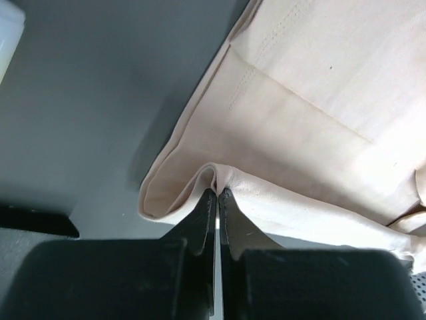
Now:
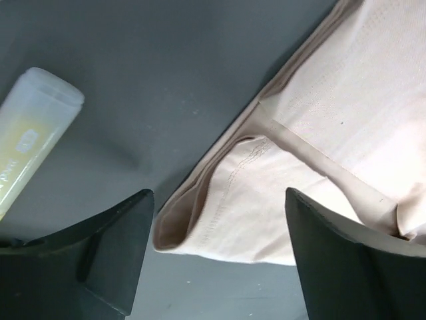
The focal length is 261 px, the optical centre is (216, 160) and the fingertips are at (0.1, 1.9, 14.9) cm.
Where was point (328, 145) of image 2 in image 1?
[319, 95]
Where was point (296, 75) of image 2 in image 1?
[263, 4]
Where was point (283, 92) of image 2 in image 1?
[253, 27]
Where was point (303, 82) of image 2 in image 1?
[274, 14]
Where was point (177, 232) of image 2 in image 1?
[167, 197]
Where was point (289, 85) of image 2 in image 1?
[258, 17]
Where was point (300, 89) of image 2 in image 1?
[272, 22]
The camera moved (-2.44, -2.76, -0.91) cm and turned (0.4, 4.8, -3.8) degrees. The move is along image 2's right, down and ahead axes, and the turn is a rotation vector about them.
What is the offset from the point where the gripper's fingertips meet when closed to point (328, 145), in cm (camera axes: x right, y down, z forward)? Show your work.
Match in image 1: (319, 95)
Lens distortion: small
Without the rotation = (319, 95) rotated by (-0.4, -4.8, 3.8) degrees = (298, 105)
Parallax in y = 105 − 145 = -40 px
Pixels from centre = 105 − 160 = -55 px
Depth = (focal length × move down − pixels from centre × move ahead) / parallax = (261 × (-2.76) − (-55) × (-0.91)) / (-40) = (-720.36 − 50.05) / (-40) = -770.41 / (-40) = 19.3 cm
Right of the camera = (x − centre x) × depth / focal length = (328 − 216) × 19.3 / 261 = 8.3 cm
Down from the camera = (y − centre y) × depth / focal length = (145 − 160) × 19.3 / 261 = -1.1 cm
Offset = (right, down, depth) − fingertips = (8.3, -1.1, 19.3) − (0.1, 1.9, 14.9) = (8.2, -3.0, 4.4) cm
Would closing now pinch that exact spot? no
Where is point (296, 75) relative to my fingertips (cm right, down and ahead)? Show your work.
Match in image 1: (263, 4)
Lens distortion: small
Without the rotation = (263, 4) rotated by (-0.4, -4.8, 3.8) degrees = (251, 11)
Parallax in y = 11 − 75 = -64 px
Pixels from centre = 11 − 160 = -149 px
Depth = (focal length × move down − pixels from centre × move ahead) / parallax = (261 × (-2.76) − (-149) × (-0.91)) / (-64) = (-720.36 − 135.59) / (-64) = -855.95 / (-64) = 13.4 cm
Right of the camera = (x − centre x) × depth / focal length = (296 − 216) × 13.4 / 261 = 4.1 cm
Down from the camera = (y − centre y) × depth / focal length = (75 − 160) × 13.4 / 261 = -4.4 cm
Offset = (right, down, depth) − fingertips = (4.1, -4.4, 13.4) − (0.1, 1.9, 14.9) = (4.0, -6.3, -1.5) cm
Would closing now pinch that exact spot? no
